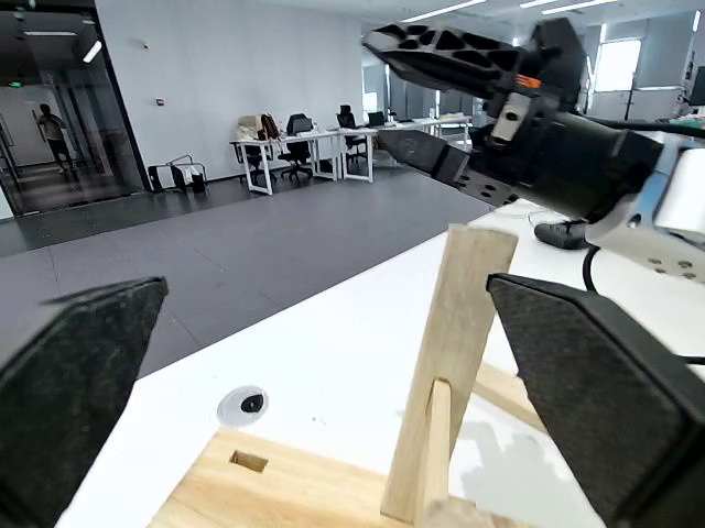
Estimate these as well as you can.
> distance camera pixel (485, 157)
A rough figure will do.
18cm
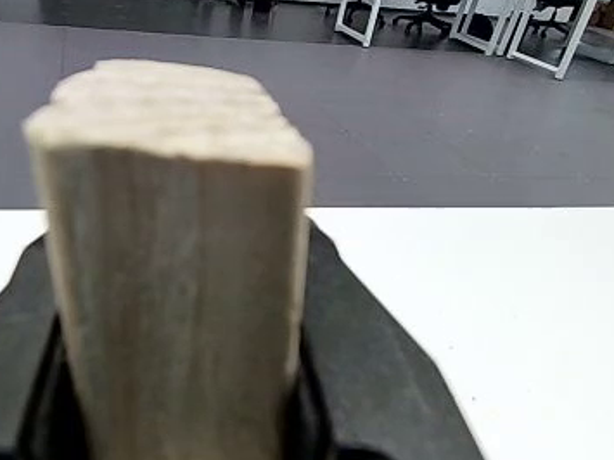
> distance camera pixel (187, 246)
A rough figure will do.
5cm
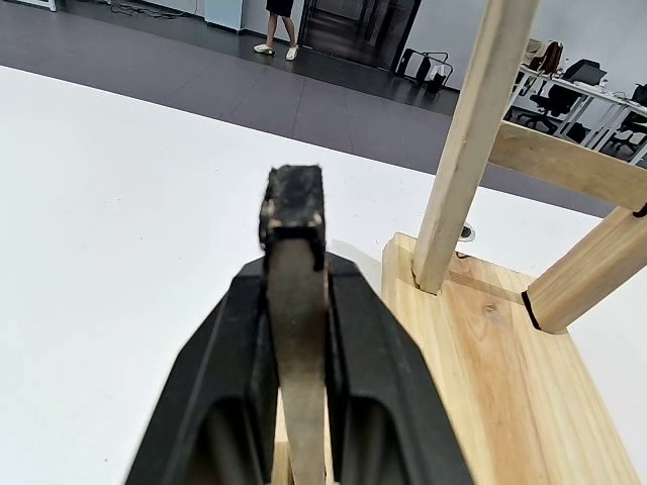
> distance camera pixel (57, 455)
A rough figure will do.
13cm
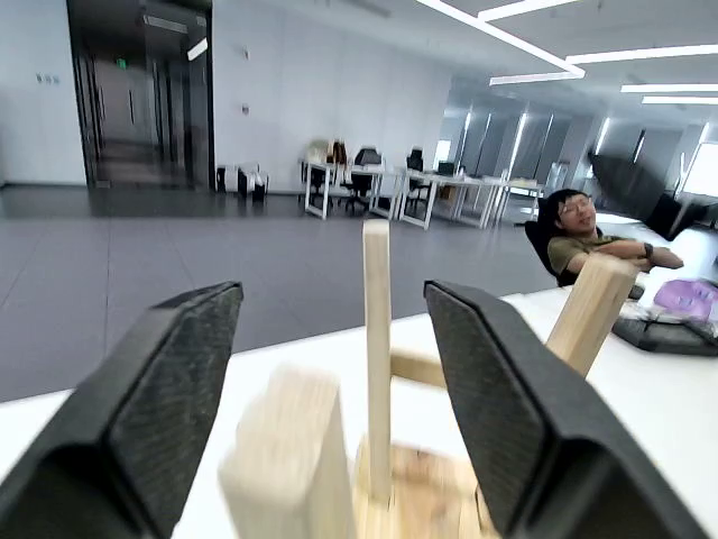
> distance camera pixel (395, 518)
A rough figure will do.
25cm
